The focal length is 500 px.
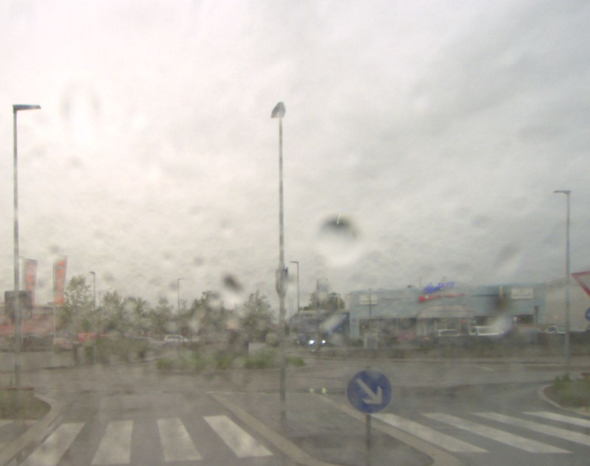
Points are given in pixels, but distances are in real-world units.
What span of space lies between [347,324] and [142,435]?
52155mm

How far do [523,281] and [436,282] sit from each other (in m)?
7.71

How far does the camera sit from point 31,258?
42026mm

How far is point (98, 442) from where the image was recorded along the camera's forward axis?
309 inches

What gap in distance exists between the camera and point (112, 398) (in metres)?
13.6

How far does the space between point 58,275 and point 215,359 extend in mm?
23689

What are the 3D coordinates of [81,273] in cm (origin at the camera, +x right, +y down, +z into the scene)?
(-2864, 462, 6297)

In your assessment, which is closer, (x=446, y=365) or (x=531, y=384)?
(x=446, y=365)

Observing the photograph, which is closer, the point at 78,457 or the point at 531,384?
the point at 78,457

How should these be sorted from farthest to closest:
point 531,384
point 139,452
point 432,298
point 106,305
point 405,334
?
point 106,305, point 432,298, point 405,334, point 531,384, point 139,452

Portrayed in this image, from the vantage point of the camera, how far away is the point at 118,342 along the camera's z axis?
4431cm

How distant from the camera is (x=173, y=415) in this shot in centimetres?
1055

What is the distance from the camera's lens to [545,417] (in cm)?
1078

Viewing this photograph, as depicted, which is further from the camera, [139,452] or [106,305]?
[106,305]

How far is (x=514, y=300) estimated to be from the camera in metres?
58.3

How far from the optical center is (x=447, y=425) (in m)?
9.61

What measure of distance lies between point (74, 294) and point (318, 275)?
1381 inches

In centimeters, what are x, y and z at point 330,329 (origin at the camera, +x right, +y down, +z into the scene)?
(401, 1201, 6476)

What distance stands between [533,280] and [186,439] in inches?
2218

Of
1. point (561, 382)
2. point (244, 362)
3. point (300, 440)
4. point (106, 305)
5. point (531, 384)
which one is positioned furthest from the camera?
point (106, 305)

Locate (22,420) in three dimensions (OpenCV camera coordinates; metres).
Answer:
(-6.01, 4.00, 9.44)

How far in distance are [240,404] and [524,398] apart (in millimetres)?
7132

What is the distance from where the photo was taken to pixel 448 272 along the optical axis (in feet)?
196
